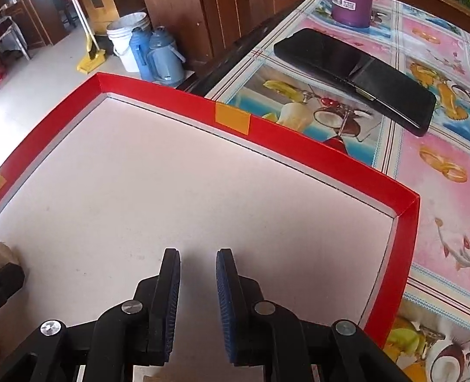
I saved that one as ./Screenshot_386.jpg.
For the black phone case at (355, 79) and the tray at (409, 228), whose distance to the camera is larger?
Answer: The black phone case, by depth.
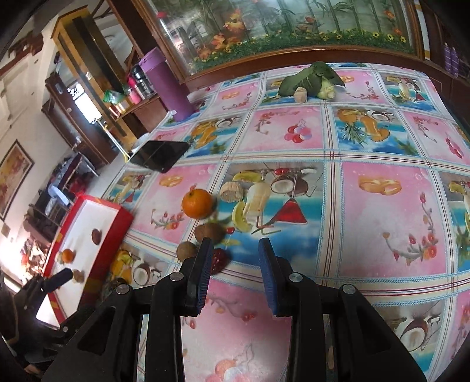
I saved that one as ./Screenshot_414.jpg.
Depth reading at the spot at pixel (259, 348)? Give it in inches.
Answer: That's 4.0 inches.
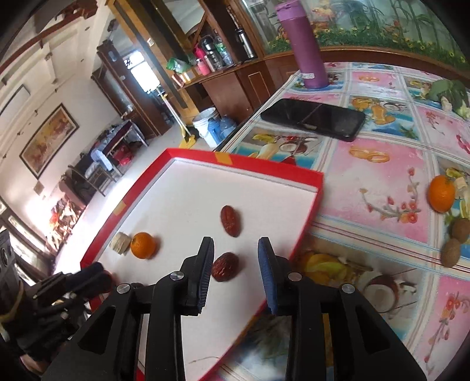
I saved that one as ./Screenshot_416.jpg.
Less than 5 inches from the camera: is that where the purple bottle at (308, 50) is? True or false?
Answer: False.
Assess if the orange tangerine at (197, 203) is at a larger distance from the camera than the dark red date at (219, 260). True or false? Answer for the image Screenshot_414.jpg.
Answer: True.
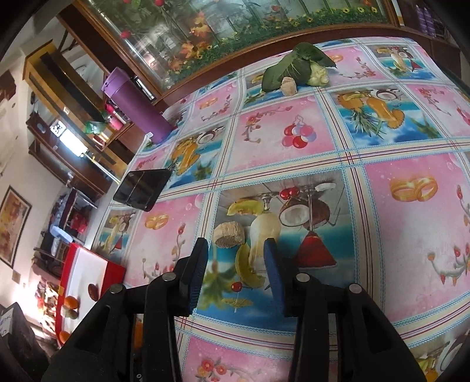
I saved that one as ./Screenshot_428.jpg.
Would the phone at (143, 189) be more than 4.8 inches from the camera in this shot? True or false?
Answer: True.
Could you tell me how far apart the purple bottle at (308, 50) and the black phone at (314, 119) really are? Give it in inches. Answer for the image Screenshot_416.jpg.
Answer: Around 7.8 inches.
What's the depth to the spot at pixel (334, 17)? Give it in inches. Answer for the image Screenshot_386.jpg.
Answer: Close to 12.4 inches.
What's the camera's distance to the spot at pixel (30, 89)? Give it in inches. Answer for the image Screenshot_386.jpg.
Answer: Roughly 71.3 inches from the viewpoint.
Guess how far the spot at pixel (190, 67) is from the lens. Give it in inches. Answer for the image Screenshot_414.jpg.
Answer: Somewhere near 45.4 inches.
